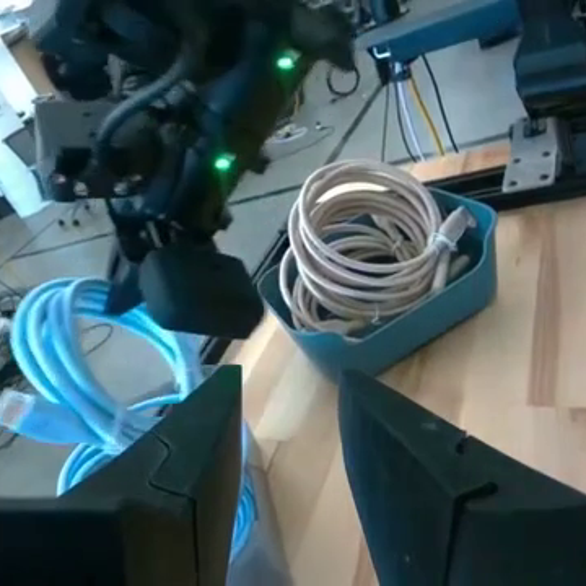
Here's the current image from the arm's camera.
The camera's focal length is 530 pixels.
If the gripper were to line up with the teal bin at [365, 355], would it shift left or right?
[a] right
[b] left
[a]

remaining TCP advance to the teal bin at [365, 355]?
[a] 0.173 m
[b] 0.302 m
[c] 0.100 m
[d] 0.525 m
[b]

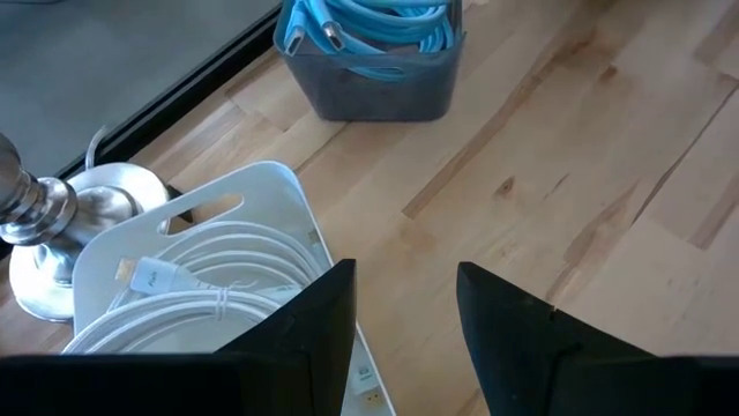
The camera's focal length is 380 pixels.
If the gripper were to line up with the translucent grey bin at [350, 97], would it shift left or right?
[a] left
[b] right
[a]

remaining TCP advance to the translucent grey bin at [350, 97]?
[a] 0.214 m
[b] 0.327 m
[a]

